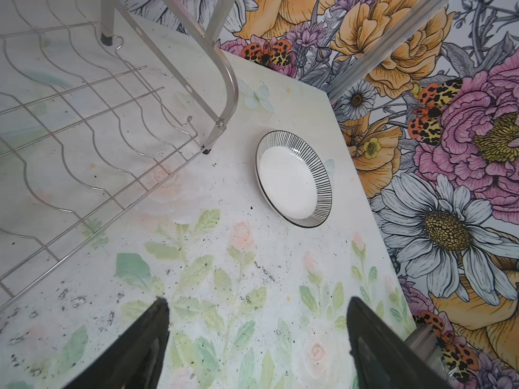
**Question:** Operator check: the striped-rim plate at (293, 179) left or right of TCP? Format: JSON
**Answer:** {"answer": "right"}

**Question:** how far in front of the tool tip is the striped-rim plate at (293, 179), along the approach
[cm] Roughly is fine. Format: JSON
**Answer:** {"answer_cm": 38}

